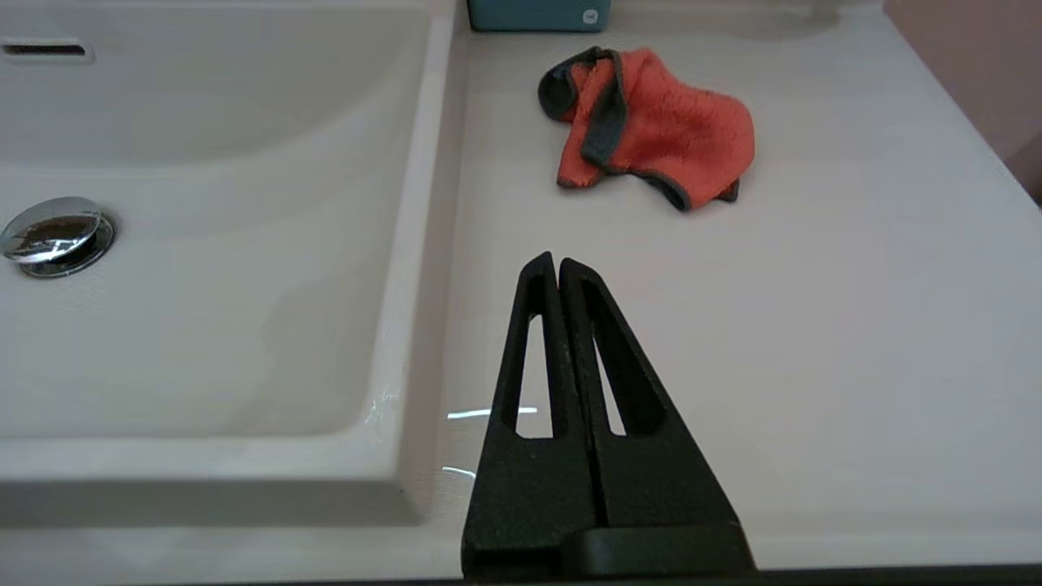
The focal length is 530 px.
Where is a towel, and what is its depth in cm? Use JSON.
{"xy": [651, 129], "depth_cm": 31.9}
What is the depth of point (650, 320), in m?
0.291
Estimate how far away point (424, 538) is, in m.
0.232
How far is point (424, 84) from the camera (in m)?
0.313
